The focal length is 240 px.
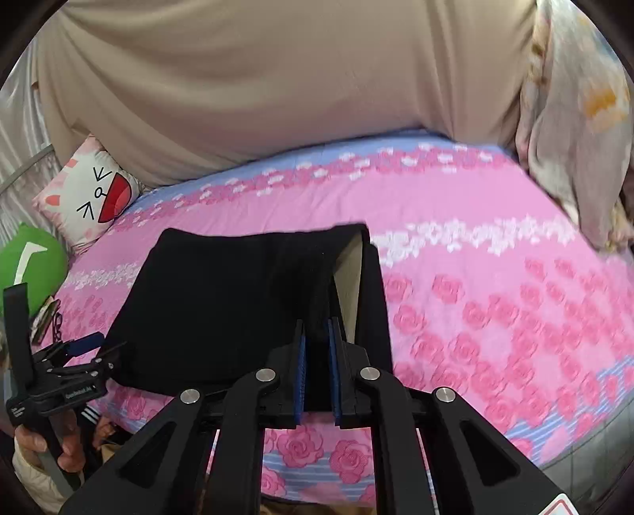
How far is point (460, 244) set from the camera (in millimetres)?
278

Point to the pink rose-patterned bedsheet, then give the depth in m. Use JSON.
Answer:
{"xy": [495, 301], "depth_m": 0.209}

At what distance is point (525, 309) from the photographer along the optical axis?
189 mm

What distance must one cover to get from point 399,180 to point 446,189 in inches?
3.60

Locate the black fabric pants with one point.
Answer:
(222,301)

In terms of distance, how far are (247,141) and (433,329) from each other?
0.609 meters

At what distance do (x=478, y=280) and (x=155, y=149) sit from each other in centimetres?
86.0

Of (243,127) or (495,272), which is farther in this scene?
(243,127)

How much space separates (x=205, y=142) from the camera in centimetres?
57.3

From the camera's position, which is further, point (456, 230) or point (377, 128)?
point (377, 128)

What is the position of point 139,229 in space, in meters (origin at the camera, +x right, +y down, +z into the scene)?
(-0.491, -0.100, 0.548)

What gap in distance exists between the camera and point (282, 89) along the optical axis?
0.442m

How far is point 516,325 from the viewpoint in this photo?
0.182m

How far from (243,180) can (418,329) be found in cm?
53.8

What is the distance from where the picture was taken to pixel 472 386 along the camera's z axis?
6.20 inches

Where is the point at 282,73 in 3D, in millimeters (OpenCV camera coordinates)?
(-74, -416, 409)

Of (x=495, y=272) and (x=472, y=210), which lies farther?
(x=472, y=210)

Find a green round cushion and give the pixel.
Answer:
[36,258]

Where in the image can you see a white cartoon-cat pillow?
[91,198]

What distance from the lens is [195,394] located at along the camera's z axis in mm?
65

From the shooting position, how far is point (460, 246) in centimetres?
27.6
